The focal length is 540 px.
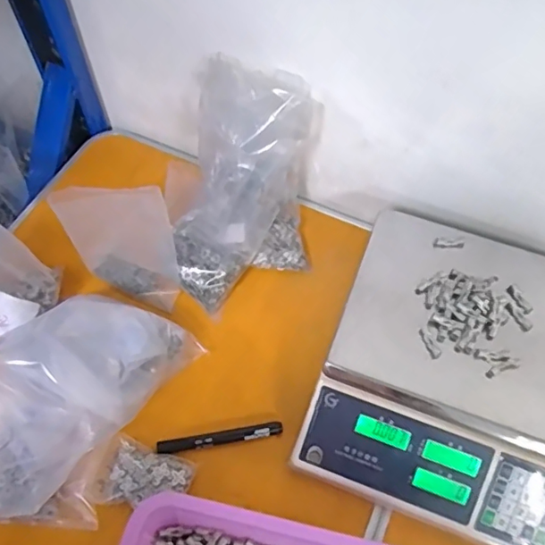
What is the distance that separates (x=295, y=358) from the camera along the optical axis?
673mm

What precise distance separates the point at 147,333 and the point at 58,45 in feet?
1.39

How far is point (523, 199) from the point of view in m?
0.63

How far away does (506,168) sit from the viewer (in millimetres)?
604

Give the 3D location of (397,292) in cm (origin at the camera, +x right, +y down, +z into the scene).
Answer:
(13.9, 2.2, 60.4)

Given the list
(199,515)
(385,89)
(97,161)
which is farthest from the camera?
(97,161)

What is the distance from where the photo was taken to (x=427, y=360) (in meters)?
0.57

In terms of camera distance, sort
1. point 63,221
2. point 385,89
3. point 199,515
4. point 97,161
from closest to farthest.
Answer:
point 199,515
point 385,89
point 63,221
point 97,161

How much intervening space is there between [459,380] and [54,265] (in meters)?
0.52

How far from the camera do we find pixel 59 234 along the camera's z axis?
2.441 feet

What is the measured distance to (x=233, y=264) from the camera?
69.5 centimetres

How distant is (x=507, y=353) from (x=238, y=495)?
1.082 feet

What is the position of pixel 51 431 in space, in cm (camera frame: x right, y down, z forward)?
(-23.0, 16.5, 56.2)

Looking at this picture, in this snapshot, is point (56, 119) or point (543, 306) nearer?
point (543, 306)

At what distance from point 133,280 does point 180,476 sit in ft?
0.84

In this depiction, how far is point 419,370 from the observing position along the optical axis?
1.858ft

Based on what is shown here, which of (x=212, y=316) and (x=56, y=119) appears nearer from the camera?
(x=212, y=316)

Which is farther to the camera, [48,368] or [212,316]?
[212,316]

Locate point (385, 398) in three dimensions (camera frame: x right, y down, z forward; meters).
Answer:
(0.118, 0.131, 0.565)

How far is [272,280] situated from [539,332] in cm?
32.2

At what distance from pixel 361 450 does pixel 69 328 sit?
34.6 cm

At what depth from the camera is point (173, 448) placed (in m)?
0.61

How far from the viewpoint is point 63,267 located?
72.5cm
